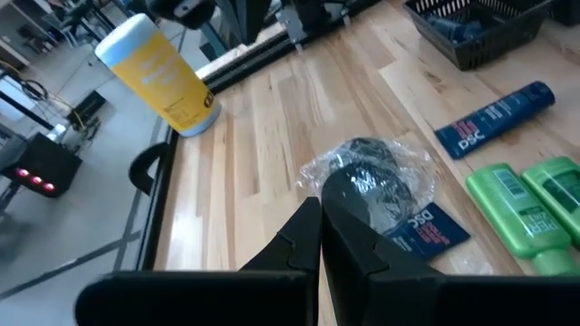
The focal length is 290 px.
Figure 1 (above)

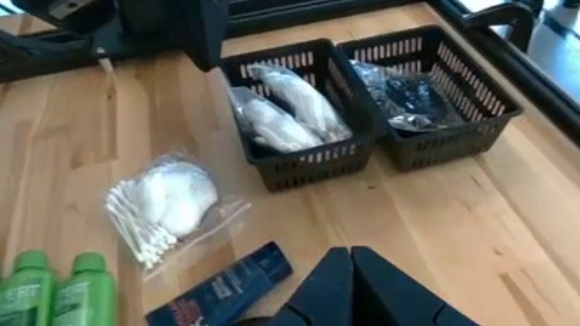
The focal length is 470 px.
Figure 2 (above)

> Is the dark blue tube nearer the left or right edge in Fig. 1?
right
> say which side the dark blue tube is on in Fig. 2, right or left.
left
